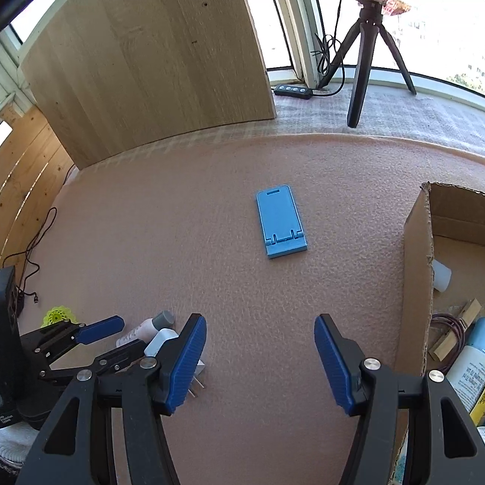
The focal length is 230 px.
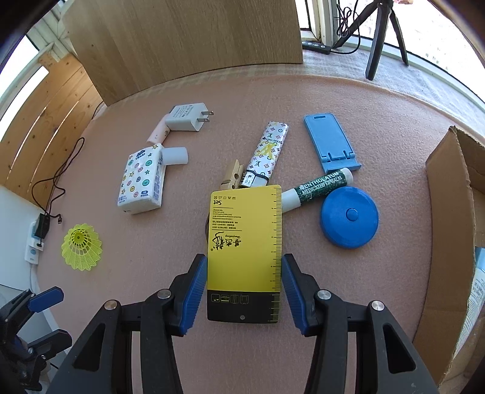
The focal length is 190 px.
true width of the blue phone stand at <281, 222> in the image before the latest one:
4 centimetres
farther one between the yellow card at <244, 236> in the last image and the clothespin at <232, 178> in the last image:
The clothespin
